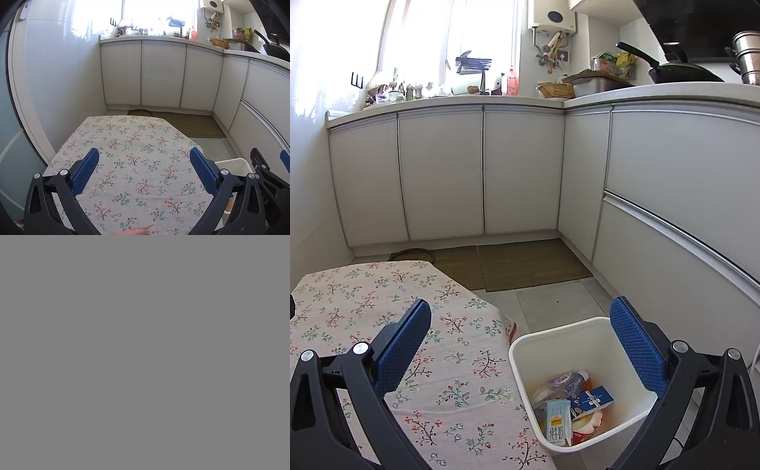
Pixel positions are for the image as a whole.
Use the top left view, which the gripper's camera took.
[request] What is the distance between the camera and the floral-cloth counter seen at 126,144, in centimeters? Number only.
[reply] 43.0
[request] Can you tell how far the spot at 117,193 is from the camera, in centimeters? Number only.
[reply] 26.1
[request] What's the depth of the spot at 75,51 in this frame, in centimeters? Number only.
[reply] 54.5
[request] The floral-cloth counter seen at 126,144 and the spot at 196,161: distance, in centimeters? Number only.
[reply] 36.7
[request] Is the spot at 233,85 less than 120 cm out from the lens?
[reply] Yes
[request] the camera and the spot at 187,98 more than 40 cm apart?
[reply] Yes
